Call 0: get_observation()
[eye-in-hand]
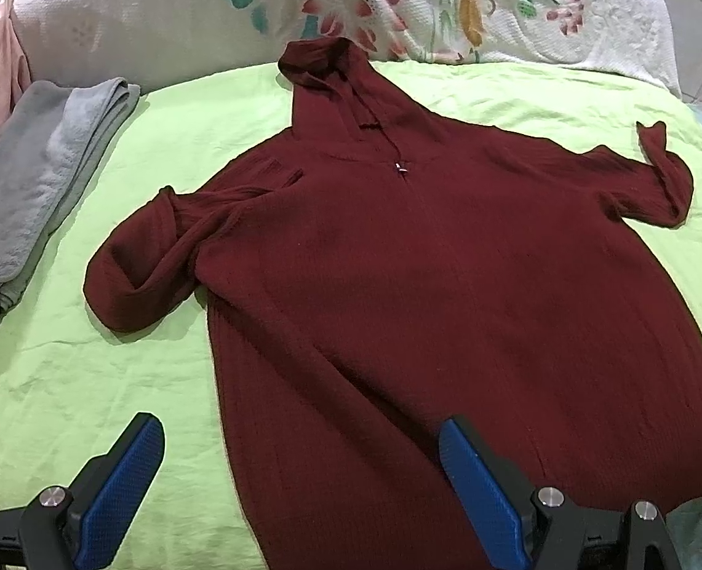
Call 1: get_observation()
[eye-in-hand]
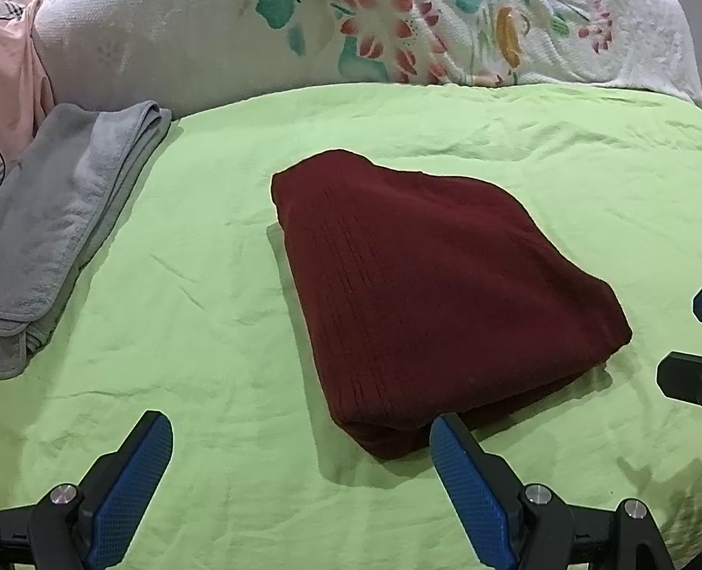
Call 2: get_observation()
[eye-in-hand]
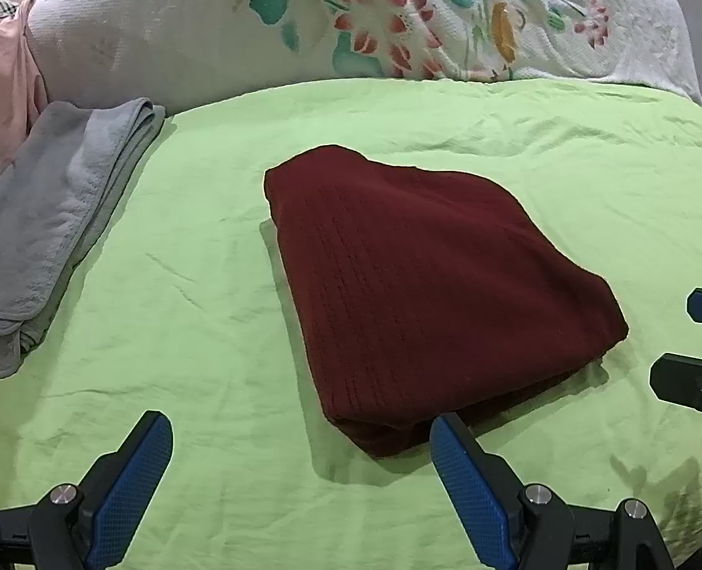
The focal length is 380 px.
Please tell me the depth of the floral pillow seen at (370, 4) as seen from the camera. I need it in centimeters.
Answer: 54
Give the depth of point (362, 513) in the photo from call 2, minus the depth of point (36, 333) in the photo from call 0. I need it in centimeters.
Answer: -8
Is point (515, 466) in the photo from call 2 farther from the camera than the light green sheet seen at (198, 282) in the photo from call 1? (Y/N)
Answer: N
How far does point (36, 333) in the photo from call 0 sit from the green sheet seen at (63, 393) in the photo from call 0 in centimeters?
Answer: 10
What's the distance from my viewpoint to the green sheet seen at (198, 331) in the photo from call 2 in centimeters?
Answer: 32
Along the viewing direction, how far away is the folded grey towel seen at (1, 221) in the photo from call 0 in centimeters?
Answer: 34
